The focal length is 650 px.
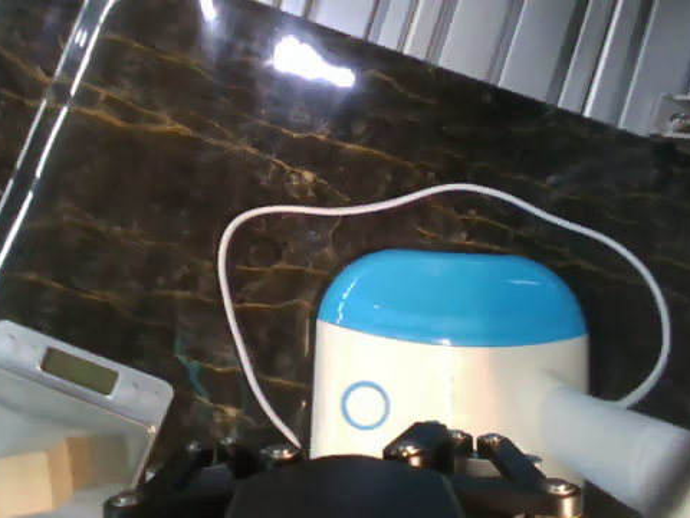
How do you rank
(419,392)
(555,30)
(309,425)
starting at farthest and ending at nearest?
(555,30)
(309,425)
(419,392)

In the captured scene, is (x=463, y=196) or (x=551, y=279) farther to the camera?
(x=463, y=196)

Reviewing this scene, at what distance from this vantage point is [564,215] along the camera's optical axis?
15.68 inches

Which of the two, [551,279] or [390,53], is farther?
[390,53]

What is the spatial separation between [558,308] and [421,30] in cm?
18.8

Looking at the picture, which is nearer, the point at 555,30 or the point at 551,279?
the point at 551,279

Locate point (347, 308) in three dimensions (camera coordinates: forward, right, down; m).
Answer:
(0.366, 0.001, 0.028)

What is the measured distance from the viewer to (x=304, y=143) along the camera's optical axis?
39.2 cm

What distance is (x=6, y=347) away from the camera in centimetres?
36.4

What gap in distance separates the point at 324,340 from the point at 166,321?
94mm

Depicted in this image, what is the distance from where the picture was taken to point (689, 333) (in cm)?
39.8

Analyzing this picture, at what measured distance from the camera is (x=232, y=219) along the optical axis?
1.268ft

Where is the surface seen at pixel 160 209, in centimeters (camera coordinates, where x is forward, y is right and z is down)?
(38.4, -10.9, -2.9)

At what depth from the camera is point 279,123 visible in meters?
0.392

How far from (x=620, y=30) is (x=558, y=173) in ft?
0.330

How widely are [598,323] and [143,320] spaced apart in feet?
0.893

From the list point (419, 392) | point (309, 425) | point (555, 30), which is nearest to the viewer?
point (419, 392)

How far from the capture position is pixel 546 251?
396mm

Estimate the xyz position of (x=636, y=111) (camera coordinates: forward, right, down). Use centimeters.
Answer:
(40.6, 18.3, -9.2)

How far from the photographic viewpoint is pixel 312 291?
0.386 meters

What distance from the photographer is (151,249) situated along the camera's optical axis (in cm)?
38.2

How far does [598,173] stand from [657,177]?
0.038 meters

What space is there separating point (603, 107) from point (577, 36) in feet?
0.155
